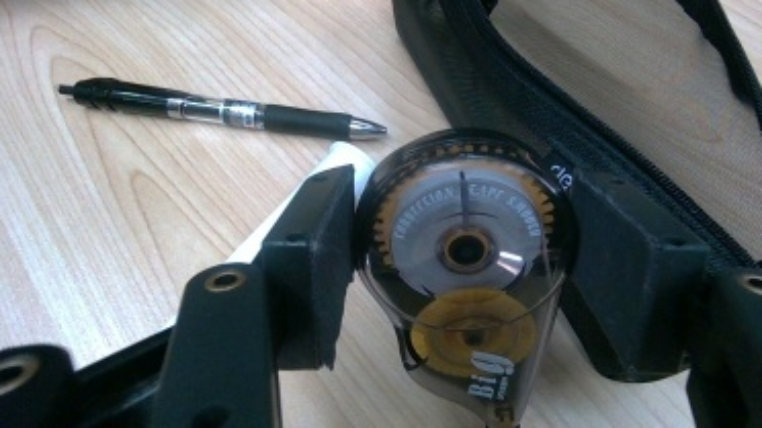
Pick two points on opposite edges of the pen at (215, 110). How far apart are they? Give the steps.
Actual span ≈ 14.6 cm
Edges: (60, 87), (382, 135)
Span in pixels = √((382 - 60)² + (135 - 87)²) = 326 px
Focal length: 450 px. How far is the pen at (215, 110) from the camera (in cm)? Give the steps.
Depth = focal length · actual span / span in pixels = 450 · 14.6 / 326 = 20.2 cm
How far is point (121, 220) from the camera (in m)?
0.173
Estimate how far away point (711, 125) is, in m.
0.226
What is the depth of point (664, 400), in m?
0.151
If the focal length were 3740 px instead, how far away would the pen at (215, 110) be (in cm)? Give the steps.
Depth = focal length · actual span / span in pixels = 3740 · 14.6 / 326 = 167.5 cm
